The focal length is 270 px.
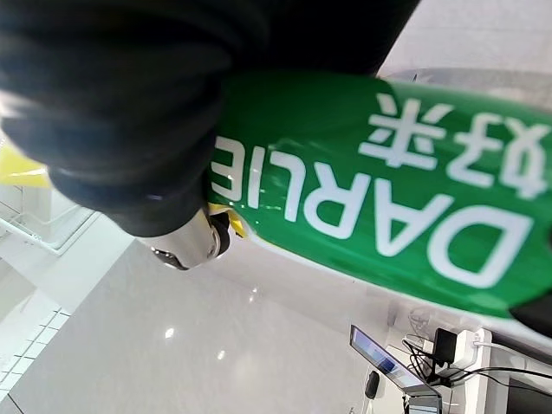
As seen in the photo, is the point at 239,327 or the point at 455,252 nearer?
the point at 455,252

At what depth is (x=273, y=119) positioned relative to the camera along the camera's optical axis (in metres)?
0.071

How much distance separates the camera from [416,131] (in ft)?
0.221

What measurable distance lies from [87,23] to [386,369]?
2.972 ft

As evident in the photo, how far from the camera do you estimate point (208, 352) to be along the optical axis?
4.538ft

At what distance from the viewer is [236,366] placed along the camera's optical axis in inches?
51.81

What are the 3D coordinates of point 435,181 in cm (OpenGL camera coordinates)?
(3.7, 0.6, -6.6)

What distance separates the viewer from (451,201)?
6.5 cm

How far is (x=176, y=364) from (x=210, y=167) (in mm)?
1626

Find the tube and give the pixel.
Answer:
[390,198]

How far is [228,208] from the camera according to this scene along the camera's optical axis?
0.084 m

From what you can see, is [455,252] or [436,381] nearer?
[455,252]

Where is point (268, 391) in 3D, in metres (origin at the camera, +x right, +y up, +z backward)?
(-0.036, -0.856, -1.226)

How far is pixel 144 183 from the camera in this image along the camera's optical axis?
63 mm

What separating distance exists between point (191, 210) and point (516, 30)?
301mm

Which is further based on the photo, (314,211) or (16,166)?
(16,166)

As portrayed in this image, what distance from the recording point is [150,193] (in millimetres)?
65

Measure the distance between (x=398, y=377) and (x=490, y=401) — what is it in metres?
0.232
